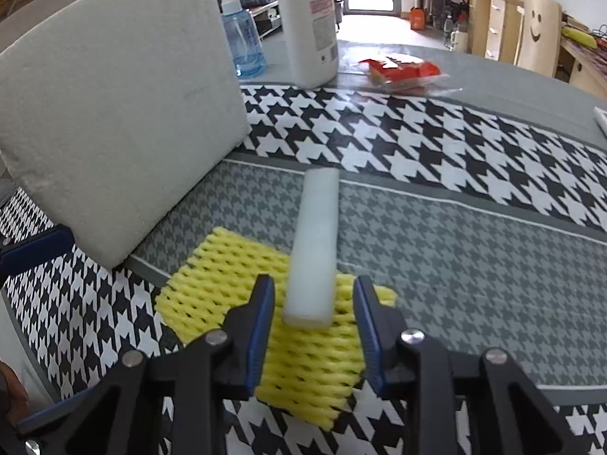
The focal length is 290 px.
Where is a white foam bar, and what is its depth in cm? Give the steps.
Location: (315, 249)
Opposite edges: (293, 244), (337, 250)
Apparent size = √((337 − 293)² + (250 − 244)²) = 44 px
True size ≈ 2.3 cm
Distance from the camera = focal length × true size / apparent size = 290 × 2.3 / 44 = 15.2 cm
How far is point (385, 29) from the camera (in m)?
2.613
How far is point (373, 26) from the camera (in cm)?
270.5
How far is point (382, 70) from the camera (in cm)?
25.8
